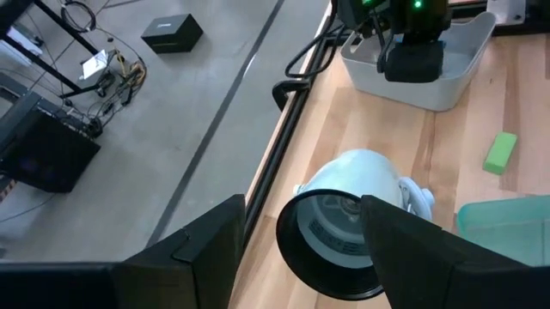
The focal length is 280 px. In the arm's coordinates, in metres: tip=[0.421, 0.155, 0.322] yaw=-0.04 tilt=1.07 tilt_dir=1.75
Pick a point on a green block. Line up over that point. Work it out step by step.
Green block: at (501, 150)
Where the gripper would land: (365, 298)
Error right in the image ~ 0.196 m
Error up in the image ~ 0.179 m
Image right, in the arm's axes = (cos(yaw), sin(yaw)) = (cos(-0.04), sin(-0.04)) = (0.999, -0.040)
Image up, in the arm's axes = (-sin(yaw), cos(yaw)) = (0.040, 0.999)
Move = error right * image right + error up * image up = 0.196 * (0.999, -0.040) + 0.179 * (0.040, 0.999) = (0.203, 0.171) m
Goal = tip + move = (0.421, 0.155) + (0.203, 0.171) = (0.624, 0.326) m
Length of the move = sqrt(0.203**2 + 0.171**2) = 0.265 m
Lined up already (within 0.02 m)? 0.265 >= 0.02, so no
